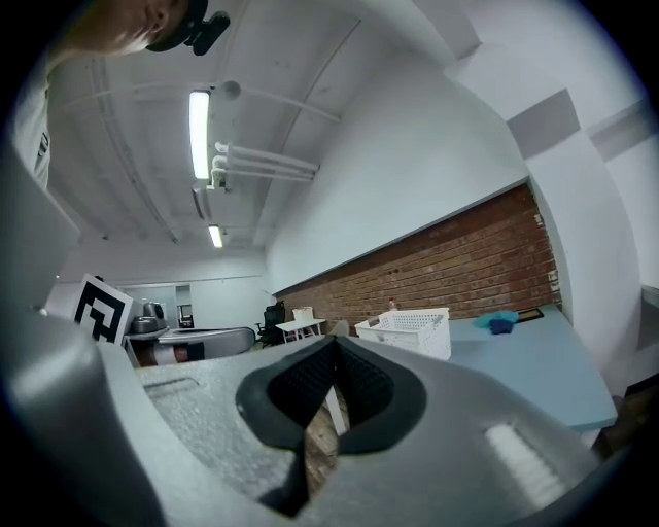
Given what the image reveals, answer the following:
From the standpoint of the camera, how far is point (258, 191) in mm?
2571

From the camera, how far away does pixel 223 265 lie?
4.05 metres

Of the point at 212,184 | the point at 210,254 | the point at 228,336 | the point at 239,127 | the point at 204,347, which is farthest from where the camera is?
the point at 210,254

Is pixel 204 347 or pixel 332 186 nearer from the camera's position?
pixel 204 347

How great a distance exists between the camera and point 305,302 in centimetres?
279.4

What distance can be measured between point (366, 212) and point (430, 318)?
1013 millimetres

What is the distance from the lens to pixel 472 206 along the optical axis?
2.301 feet

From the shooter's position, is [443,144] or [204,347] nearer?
[204,347]

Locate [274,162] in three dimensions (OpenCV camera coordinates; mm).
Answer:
(-779, -1284, 1789)

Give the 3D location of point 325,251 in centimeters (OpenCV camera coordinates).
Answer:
(-9.2, -9.4, 190.1)

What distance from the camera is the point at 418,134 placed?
85.7cm

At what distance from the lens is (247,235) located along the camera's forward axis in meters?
4.03

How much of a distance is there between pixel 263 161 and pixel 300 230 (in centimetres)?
116.5

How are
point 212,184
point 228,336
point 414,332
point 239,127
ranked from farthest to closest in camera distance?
point 212,184
point 239,127
point 414,332
point 228,336

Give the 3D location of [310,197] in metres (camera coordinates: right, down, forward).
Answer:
(-0.336, -0.911, 2.174)

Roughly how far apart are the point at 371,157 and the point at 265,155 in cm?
124.1

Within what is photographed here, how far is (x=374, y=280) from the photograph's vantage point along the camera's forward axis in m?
1.47

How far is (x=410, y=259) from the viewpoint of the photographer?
1161mm

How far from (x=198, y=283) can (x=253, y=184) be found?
10.977 ft

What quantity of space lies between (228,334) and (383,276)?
4.490 ft

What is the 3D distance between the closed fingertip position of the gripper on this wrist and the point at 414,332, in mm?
484

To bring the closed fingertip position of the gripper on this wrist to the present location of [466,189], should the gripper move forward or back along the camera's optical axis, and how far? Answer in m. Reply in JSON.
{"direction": "forward", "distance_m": 0.577}

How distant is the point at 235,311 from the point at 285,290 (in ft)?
5.76

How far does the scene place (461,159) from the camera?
67.1 cm

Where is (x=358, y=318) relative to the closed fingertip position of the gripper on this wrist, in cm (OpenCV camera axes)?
(29.0, 60.9, 155.2)

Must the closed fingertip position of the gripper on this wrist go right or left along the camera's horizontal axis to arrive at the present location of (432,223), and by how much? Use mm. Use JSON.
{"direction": "right", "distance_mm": 659}

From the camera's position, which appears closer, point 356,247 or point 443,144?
point 443,144
